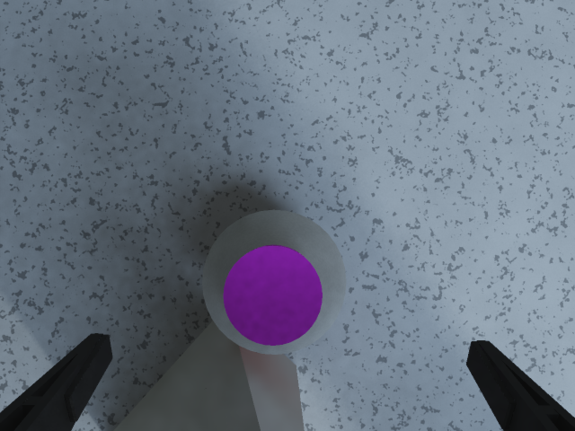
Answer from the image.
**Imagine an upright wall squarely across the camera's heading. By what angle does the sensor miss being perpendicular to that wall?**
approximately 3 deg

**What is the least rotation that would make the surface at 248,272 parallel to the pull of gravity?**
approximately 90 deg

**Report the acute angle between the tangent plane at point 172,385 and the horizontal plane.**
approximately 74 deg

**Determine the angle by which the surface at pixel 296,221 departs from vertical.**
approximately 33 deg

